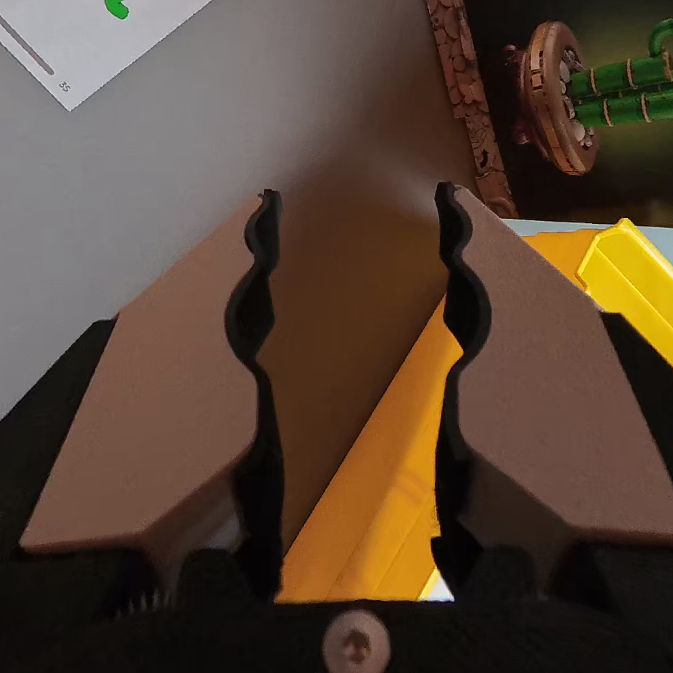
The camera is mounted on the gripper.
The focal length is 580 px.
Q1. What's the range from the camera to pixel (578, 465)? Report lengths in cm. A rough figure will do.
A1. 7

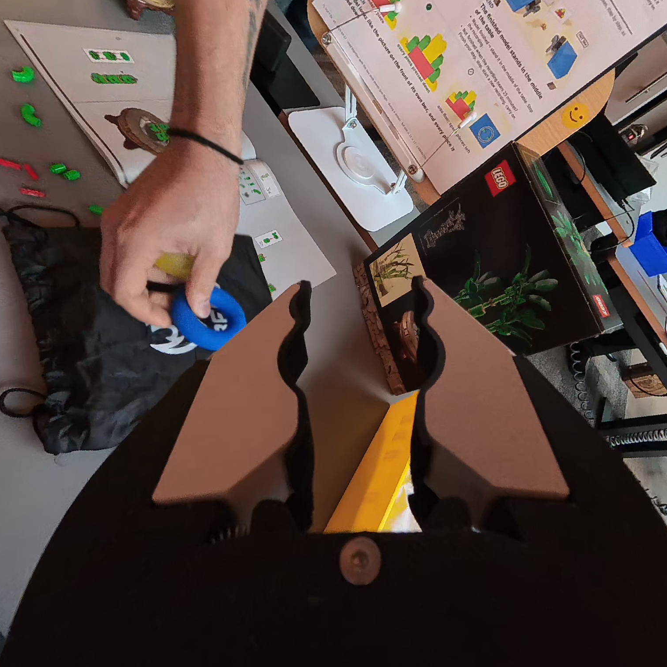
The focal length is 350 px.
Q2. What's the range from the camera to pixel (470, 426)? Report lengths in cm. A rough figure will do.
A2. 7

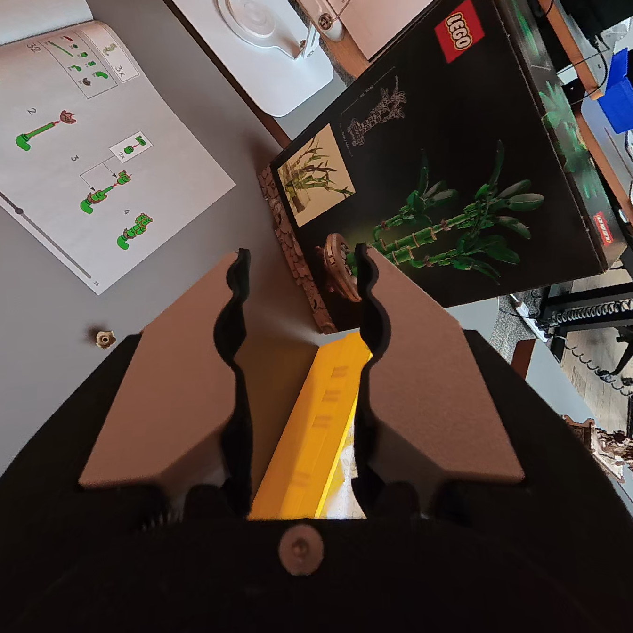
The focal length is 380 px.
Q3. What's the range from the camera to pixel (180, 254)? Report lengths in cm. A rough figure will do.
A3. 34

